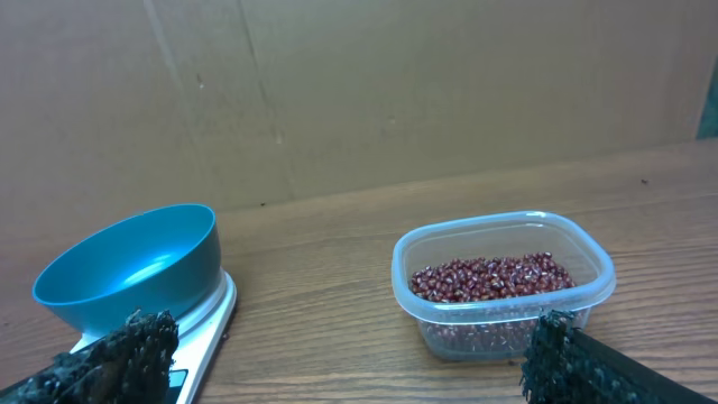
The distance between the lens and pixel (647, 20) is 503 mm.
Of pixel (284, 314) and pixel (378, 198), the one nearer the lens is pixel (284, 314).
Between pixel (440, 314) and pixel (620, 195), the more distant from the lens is pixel (620, 195).
